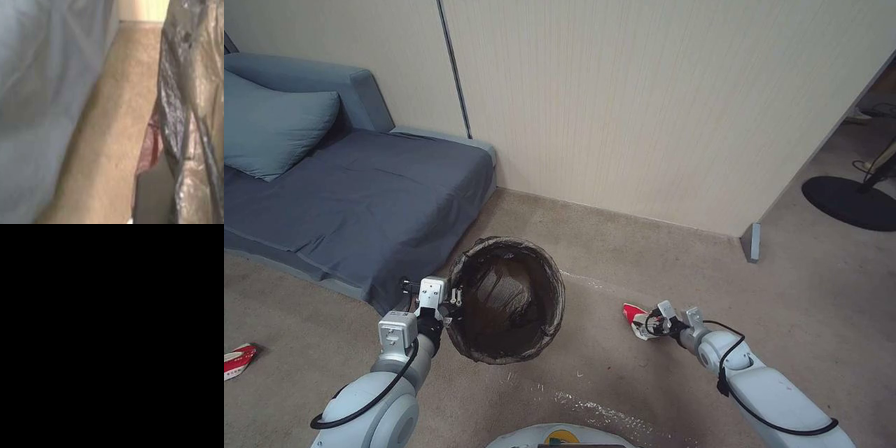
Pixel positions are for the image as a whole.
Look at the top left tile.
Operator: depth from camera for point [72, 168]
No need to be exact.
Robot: 28 inches.
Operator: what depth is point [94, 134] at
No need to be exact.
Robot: 30 inches.
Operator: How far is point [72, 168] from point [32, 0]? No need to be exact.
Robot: 12 inches.
